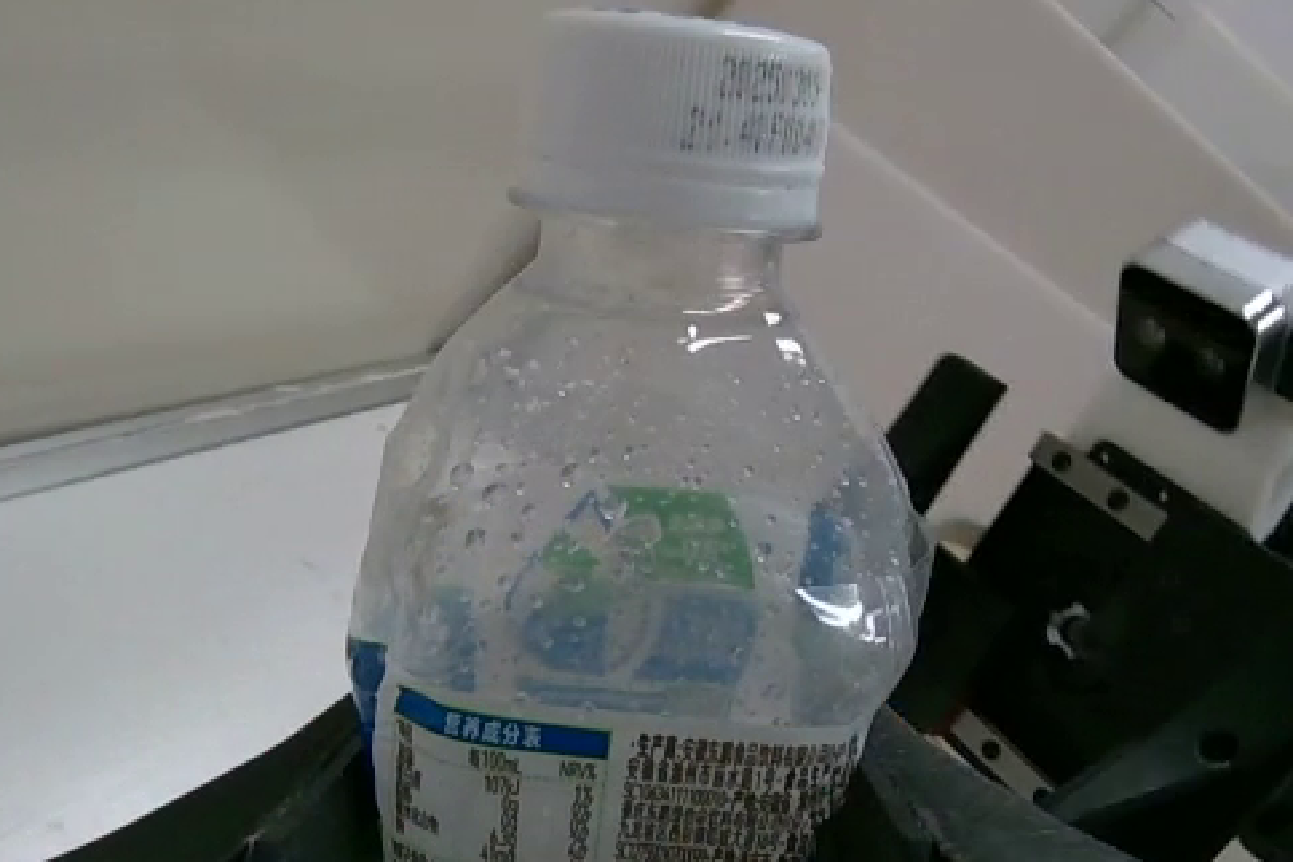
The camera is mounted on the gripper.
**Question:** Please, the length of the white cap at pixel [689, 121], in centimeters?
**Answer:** 3.0cm

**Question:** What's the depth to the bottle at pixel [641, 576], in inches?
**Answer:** 3.8in

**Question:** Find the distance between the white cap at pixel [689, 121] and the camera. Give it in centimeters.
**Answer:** 9.7cm

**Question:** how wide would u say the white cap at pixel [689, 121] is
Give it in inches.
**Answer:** 0.7in

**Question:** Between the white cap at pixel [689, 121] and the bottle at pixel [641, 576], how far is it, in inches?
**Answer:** 1.7in

